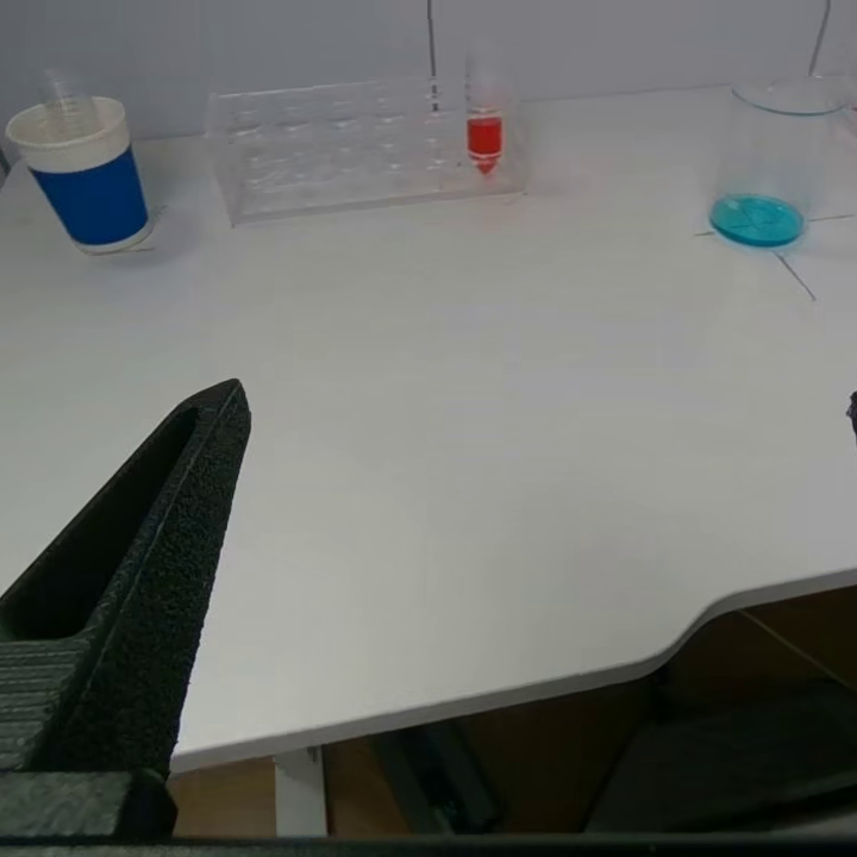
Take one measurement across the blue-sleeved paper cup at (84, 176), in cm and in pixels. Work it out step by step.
Real size ≈ 6.6 cm
Edge pixels: (41, 187), (135, 164)
Size in the image = sqrt((135 - 41)^2 + (187 - 164)^2) = 97 px
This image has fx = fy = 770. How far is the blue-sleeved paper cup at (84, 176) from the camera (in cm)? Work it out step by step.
Depth = focal length * real size / size in the image = 770 * 6.6 / 97 = 52.4 cm
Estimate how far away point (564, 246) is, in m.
0.585
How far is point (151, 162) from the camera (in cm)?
69.9
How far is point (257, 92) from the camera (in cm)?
72.1
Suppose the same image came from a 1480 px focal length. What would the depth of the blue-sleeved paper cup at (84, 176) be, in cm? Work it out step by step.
Depth = focal length * real size / size in the image = 1480 * 6.6 / 97 = 100.7 cm
